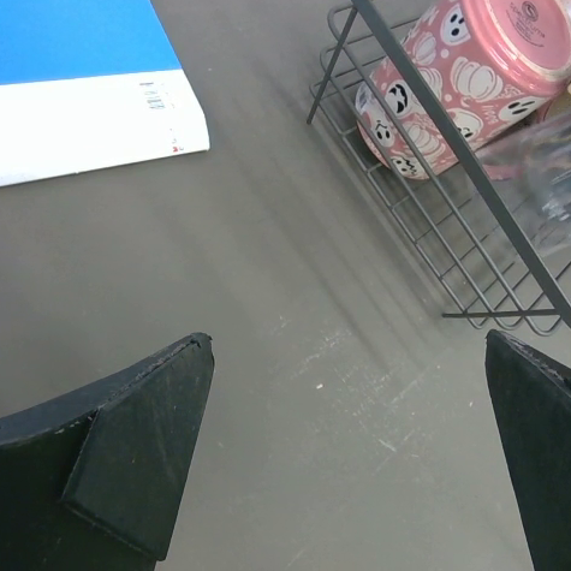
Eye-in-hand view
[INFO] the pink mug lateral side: Right
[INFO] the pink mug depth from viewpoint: 23.7 centimetres
